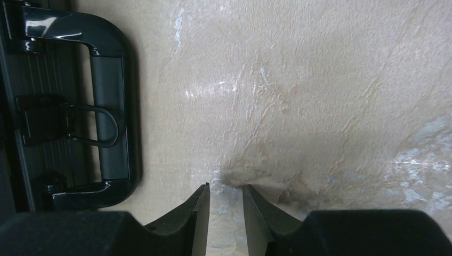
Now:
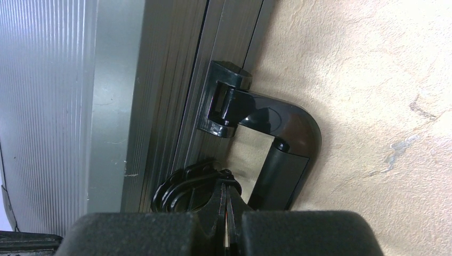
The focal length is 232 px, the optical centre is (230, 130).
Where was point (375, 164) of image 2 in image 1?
[171, 45]
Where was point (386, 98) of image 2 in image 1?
out of view
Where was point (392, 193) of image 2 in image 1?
[188, 62]
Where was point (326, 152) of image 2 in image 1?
[142, 55]
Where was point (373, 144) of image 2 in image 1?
[164, 30]
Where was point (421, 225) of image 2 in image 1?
[212, 76]
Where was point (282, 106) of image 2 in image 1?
[75, 14]
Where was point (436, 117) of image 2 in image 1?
out of view
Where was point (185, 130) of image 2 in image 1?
out of view
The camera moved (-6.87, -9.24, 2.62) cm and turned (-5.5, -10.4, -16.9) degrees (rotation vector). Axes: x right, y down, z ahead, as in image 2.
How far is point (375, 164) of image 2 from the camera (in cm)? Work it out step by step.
Same point in image 1: (171, 45)
Lens distortion: small
Corrected for the turn = (171, 45) rotated by (5.5, 10.4, 16.9) degrees = (243, 13)
Disparity in y = 13 - 164 = -151 px
Pixels from centre = 13 - 130 = -117 px
Depth = (focal length * move down - pixels from centre * move ahead) / disparity = (232 * (-9.24) - (-117) * 2.62) / (-151) = (-2143.68 - (-306.54)) / (-151) = -1837.14 / (-151) = 12.2 cm
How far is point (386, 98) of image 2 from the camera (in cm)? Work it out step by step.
Same point in image 1: out of view, so can't triangulate
Depth ≈ 11.4 cm
